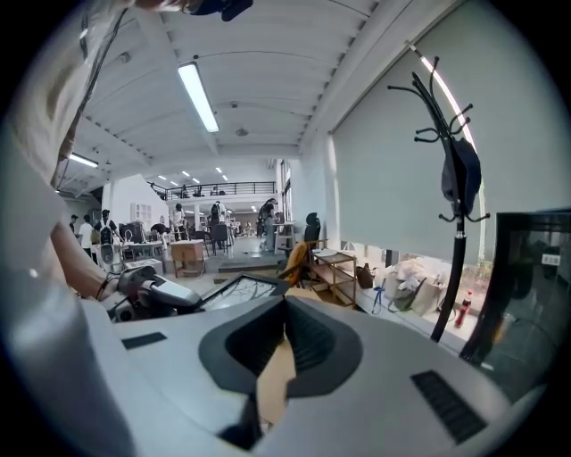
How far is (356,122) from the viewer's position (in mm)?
1070

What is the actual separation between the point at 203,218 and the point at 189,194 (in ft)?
3.274

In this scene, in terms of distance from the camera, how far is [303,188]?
235.4cm

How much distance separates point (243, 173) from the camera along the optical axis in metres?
3.451

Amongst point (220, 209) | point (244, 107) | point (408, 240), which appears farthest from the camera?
point (220, 209)

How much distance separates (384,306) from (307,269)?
88.8cm

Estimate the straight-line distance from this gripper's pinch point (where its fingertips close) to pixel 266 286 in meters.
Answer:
0.113

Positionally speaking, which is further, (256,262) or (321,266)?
(256,262)

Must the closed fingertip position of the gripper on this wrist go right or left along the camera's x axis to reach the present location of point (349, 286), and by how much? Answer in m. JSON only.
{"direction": "right", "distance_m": 0.566}

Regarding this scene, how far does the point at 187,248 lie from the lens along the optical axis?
6.077 feet

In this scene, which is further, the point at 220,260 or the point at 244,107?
the point at 220,260

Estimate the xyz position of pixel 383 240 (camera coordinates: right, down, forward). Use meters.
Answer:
(0.807, 0.085, 0.984)

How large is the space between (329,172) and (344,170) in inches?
8.80

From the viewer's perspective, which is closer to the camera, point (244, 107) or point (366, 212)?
point (366, 212)

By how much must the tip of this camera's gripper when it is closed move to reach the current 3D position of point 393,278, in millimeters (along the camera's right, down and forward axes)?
(683, 253, 583)

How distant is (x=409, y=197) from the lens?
0.712 metres

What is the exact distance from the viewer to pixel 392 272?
2.390 feet

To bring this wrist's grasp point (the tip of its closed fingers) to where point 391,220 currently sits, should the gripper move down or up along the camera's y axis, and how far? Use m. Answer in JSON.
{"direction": "up", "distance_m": 0.127}

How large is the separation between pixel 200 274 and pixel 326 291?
1.999 metres

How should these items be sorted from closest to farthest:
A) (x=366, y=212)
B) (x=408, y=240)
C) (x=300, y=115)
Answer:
1. (x=408, y=240)
2. (x=366, y=212)
3. (x=300, y=115)

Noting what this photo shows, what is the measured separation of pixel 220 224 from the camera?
2551 mm

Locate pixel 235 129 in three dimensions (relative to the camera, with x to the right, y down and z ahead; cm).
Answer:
(-80.7, -157.6, 174.7)

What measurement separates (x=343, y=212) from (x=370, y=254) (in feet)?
1.883

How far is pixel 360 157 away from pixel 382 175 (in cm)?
33.9

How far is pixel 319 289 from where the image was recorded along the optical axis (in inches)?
57.16

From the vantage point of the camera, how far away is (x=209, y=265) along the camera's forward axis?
7.070ft

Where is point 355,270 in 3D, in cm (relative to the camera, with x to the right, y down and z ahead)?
(54.4, 32.0, 97.1)
